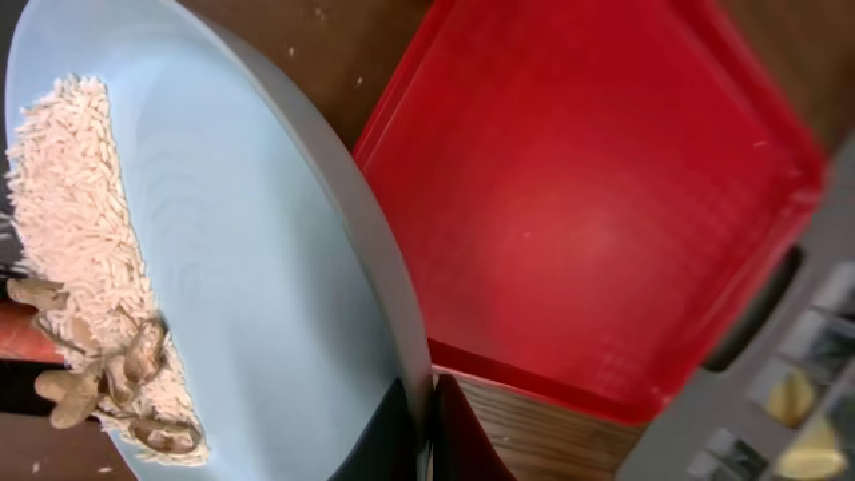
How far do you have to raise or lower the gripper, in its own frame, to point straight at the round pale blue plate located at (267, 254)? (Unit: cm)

The round pale blue plate located at (267, 254) is 1.7 cm up.

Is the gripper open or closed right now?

Closed, or nearly so

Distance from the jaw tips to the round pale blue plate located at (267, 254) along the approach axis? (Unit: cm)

It's 3.4 cm.

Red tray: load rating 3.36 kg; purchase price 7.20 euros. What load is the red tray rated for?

The red tray is rated for a load of 3.36 kg.

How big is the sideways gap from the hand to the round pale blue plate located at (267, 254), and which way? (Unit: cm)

Just about 4.3 cm left.

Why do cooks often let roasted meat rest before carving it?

Resting lets the meat hold on to more of its juices when it is cut.

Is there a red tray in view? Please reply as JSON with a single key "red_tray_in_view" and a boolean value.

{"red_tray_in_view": true}

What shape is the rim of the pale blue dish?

The rim of the pale blue dish is curved and rounded.

